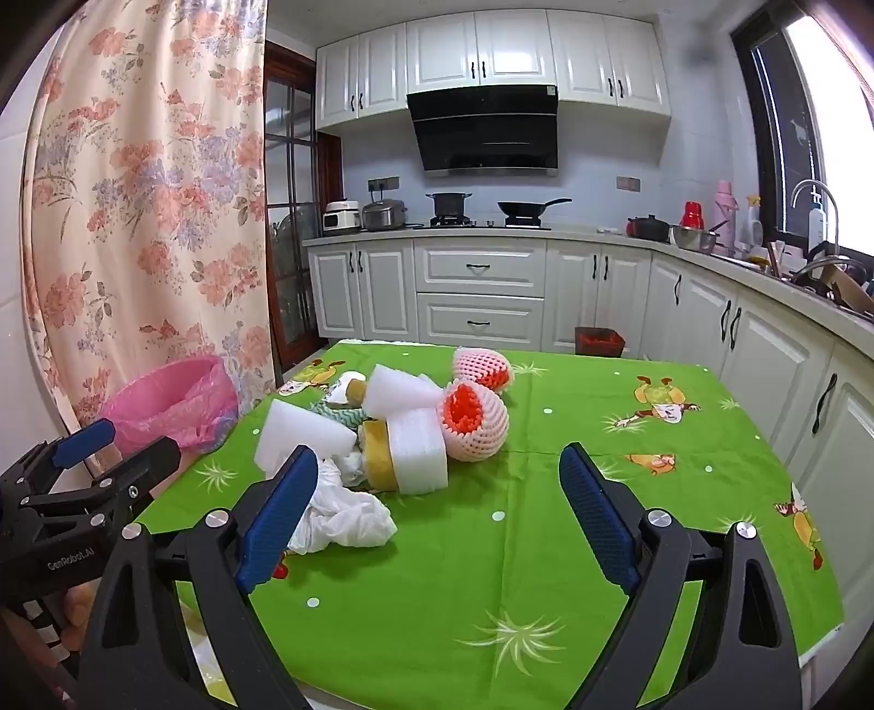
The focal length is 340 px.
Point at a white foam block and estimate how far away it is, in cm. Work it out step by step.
Pixel: (393, 390)
Endpoints: (366, 388), (433, 407)
Size in the image = √((433 - 366)² + (407 - 388)²) = 70 px
True size ≈ 7.2 cm
Distance = focal length · true size / size in the image = 340 · 7.2 / 70 = 35.0 cm
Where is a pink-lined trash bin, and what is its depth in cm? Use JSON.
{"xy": [186, 400], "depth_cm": 34.7}
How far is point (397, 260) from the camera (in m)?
1.886
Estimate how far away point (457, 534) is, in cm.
27.6
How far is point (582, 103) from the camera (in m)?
1.402
